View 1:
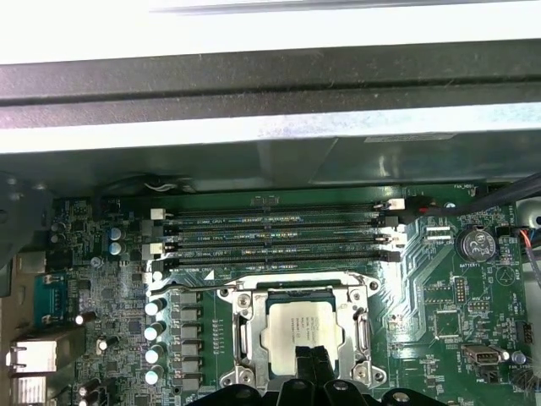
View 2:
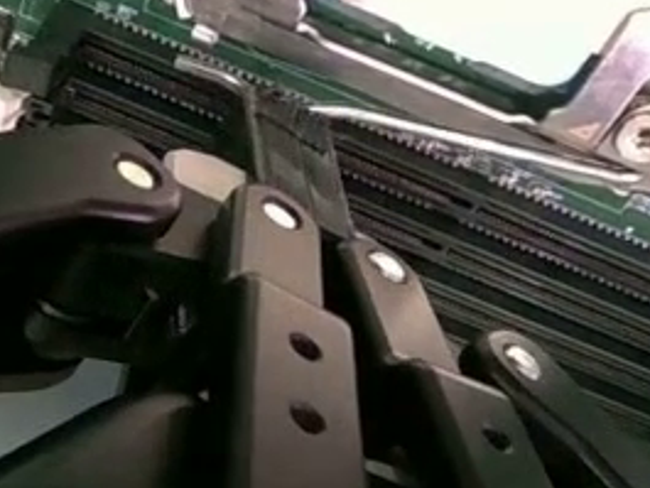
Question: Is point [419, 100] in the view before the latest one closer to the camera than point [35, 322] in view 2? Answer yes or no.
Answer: yes

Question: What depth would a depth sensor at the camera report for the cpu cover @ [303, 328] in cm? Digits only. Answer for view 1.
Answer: 20.1

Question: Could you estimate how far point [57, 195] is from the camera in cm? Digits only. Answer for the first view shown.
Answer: 20.3

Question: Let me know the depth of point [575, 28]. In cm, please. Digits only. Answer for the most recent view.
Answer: 14.1

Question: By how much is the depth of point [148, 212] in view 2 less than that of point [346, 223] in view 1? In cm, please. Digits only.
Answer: 10.3

